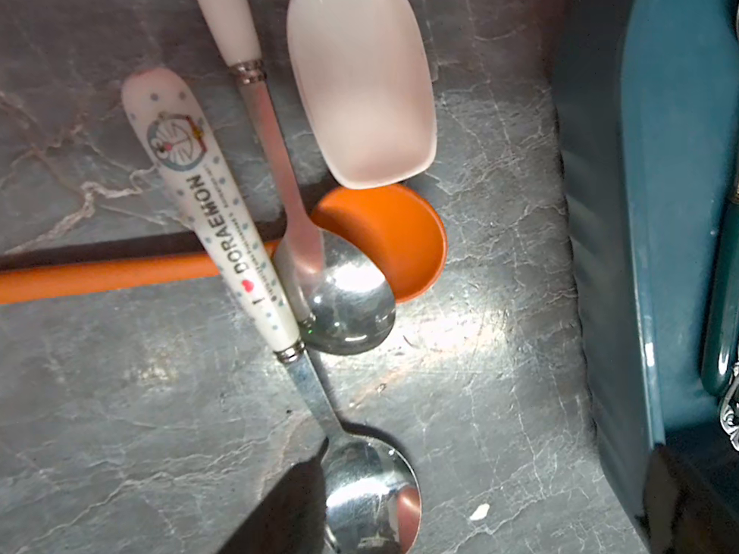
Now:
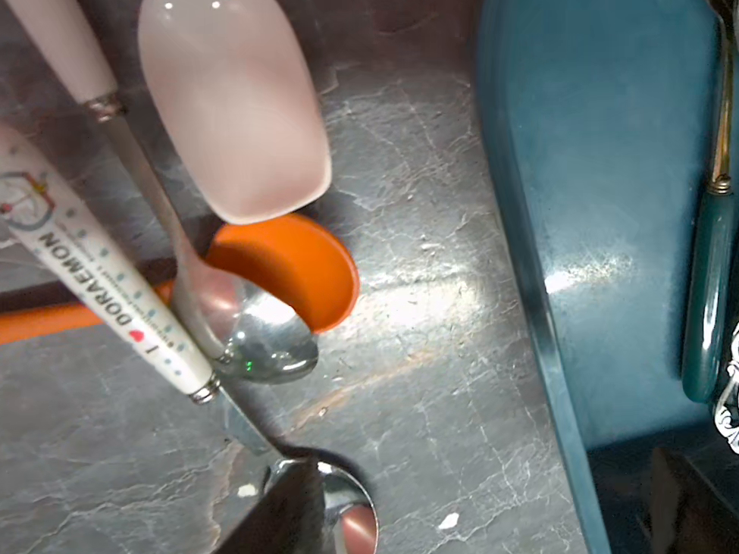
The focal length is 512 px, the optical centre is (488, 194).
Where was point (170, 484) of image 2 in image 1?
[227, 456]
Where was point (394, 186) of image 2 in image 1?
[472, 174]
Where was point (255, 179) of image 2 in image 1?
[372, 148]
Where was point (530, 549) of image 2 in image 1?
[549, 546]
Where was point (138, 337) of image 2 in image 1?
[248, 287]
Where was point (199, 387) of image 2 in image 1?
[288, 346]
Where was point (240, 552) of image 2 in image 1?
on the gripper
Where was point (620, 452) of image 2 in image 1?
hidden
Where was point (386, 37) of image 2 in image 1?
[483, 41]
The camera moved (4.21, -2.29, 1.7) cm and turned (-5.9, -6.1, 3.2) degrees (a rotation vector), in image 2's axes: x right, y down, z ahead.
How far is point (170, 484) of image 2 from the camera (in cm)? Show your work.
Same point in image 1: (227, 456)
Lens distortion: small, but non-square pixels can throw off triangulation
Estimated depth ≈ 17.2 cm
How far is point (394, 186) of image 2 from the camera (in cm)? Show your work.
Same point in image 1: (472, 174)
Lens distortion: small
Corrected for the turn = (472, 174) rotated by (5.9, 6.1, -3.2) degrees = (524, 120)
Shift in x = 524 − 394 = 130 px
Pixels from centre = 524 − 488 = 36 px
Depth = (focal length × move right − pixels from centre × move ahead) ÷ shift = (512 × 4.21 − 36 × 1.7) ÷ 130 = (2155.52 − 61.2) ÷ 130 = 2094.32 ÷ 130 = 16.1 cm
